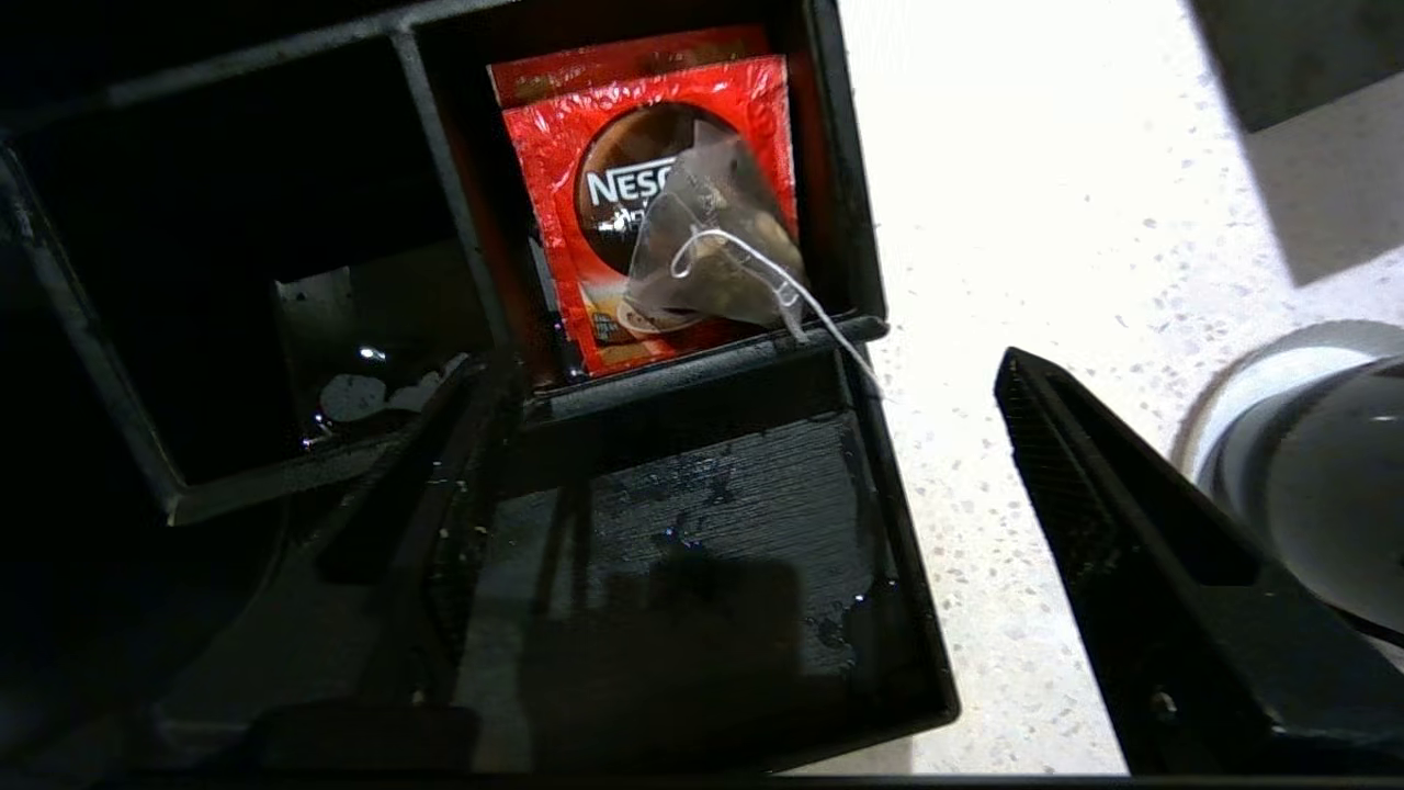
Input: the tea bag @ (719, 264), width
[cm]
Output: 3.5 centimeters
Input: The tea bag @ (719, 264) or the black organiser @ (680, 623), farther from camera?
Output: The black organiser
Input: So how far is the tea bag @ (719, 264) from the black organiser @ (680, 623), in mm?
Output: 114 millimeters
